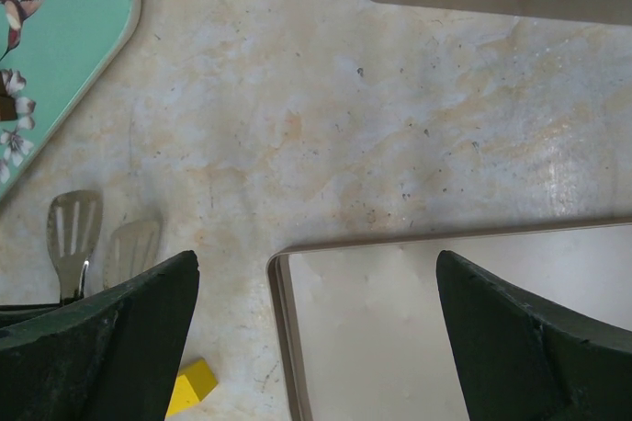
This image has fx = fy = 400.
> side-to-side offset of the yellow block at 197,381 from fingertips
For the yellow block at 197,381: 96 mm to the left.
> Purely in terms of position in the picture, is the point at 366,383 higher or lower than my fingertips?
In the picture, the point at 366,383 appears lower than the fingertips.
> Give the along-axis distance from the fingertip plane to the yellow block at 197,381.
10 mm more.
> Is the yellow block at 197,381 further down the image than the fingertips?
Yes.
